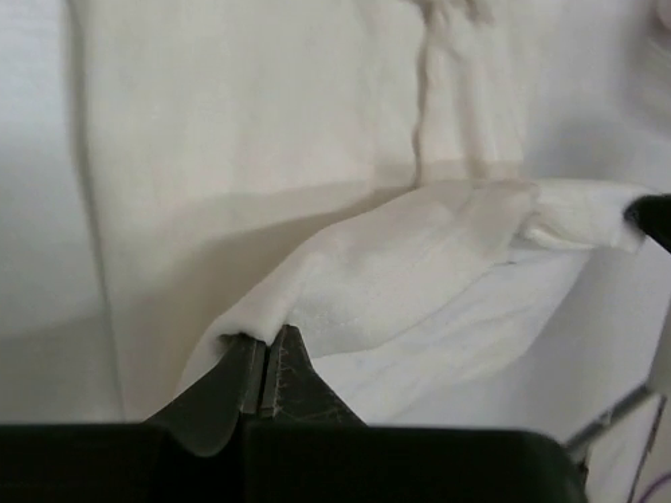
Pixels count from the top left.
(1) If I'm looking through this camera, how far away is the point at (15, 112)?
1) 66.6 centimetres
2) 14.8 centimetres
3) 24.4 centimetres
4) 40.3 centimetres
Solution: 2
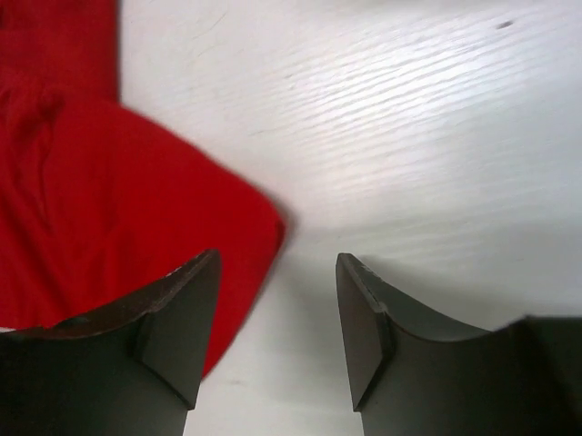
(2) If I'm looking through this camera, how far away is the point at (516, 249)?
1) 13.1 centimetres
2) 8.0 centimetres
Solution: 1
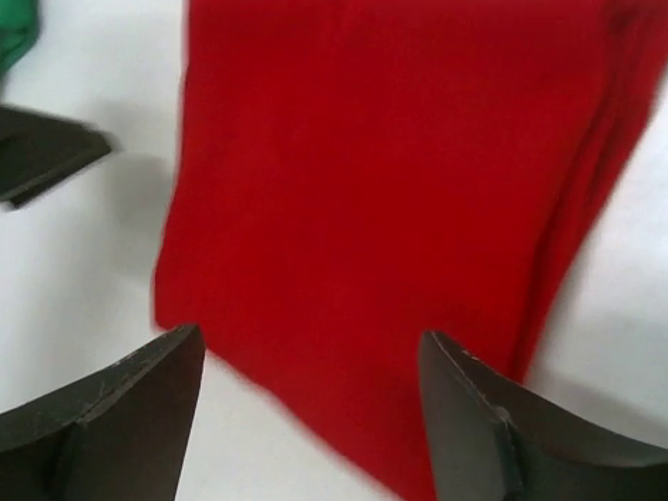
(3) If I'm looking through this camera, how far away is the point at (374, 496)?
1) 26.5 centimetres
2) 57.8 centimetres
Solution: 1
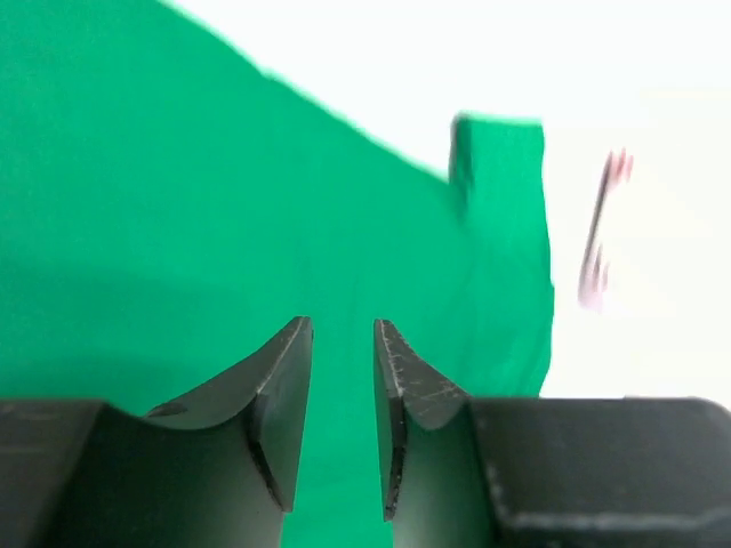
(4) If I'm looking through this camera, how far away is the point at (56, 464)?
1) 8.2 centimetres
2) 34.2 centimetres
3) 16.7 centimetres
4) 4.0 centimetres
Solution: 4
